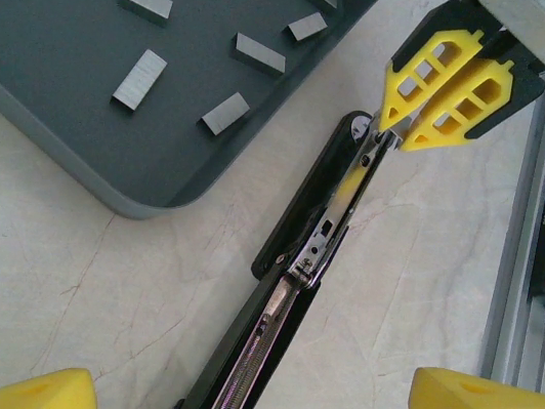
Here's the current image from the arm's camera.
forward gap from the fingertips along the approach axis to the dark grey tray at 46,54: 139 mm.
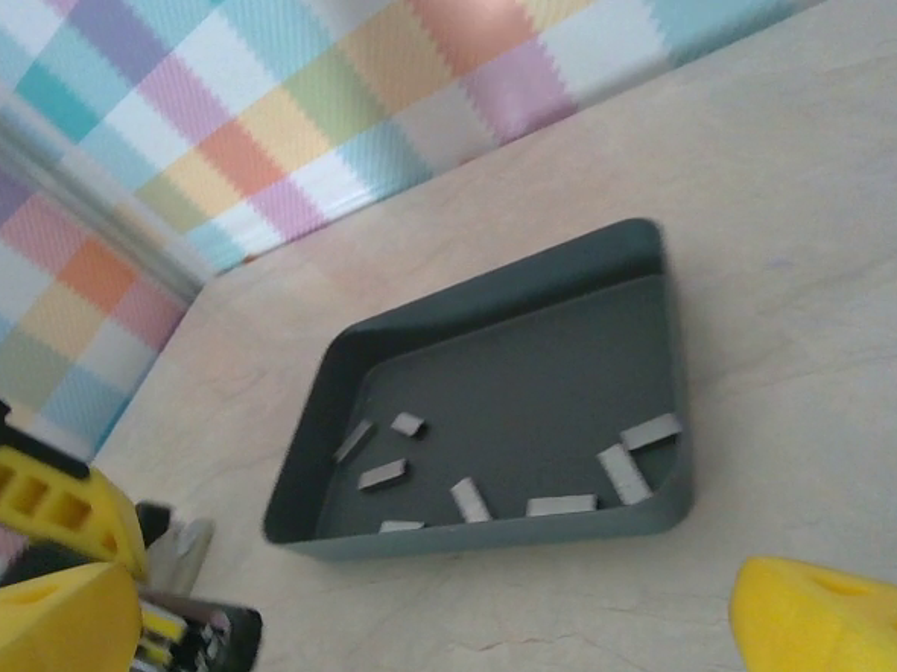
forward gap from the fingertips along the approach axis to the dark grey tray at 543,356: 277 mm.
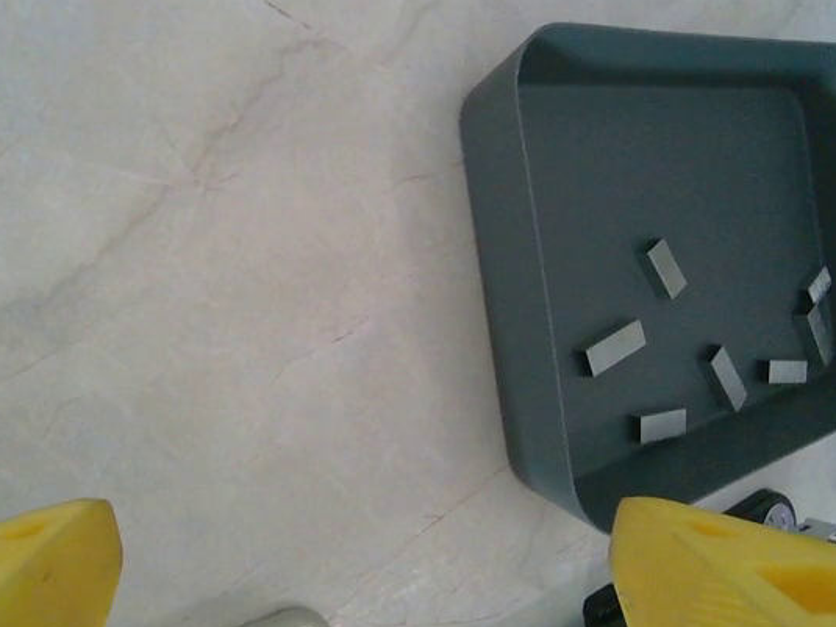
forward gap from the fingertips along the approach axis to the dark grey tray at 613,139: 214 mm.
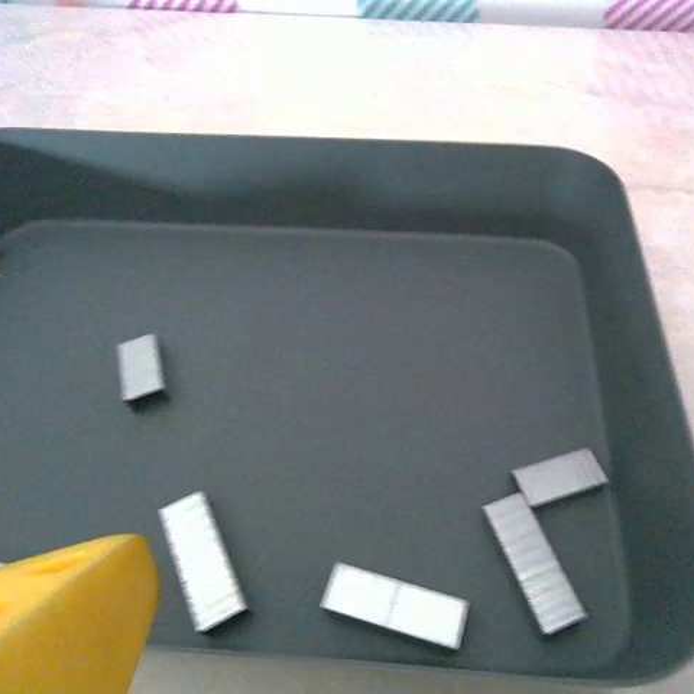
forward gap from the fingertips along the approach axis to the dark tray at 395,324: 130 mm.
